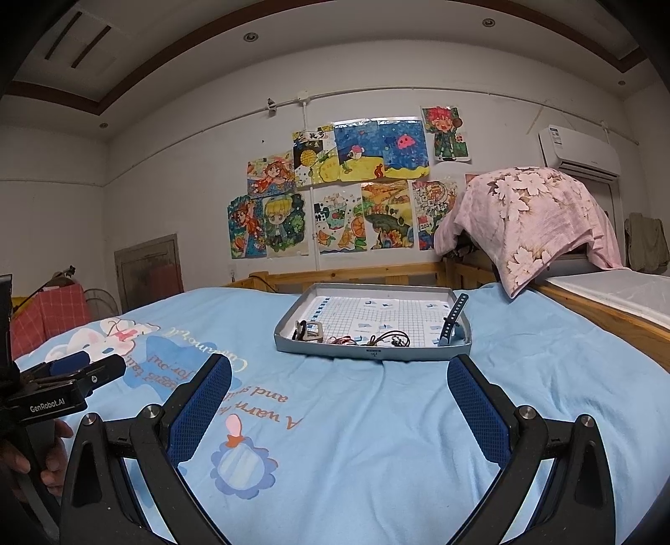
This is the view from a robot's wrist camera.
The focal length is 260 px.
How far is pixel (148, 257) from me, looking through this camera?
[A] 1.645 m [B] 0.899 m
A
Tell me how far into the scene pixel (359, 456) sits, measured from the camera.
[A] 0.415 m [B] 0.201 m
B
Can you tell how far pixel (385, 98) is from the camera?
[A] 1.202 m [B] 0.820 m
A
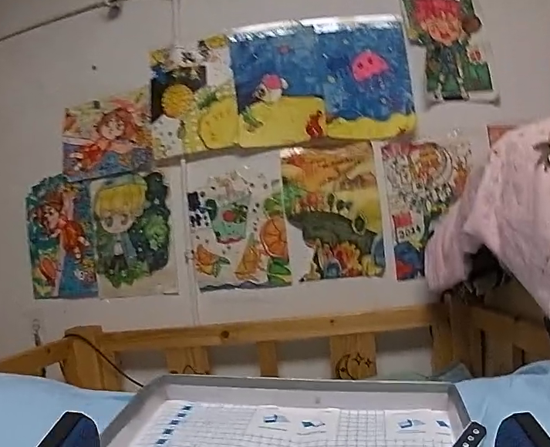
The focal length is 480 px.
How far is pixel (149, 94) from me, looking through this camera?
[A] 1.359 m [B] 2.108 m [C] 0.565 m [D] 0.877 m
A
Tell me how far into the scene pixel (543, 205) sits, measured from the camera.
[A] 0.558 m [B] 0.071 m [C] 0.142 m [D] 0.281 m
A
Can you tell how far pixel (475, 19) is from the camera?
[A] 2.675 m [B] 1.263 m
B
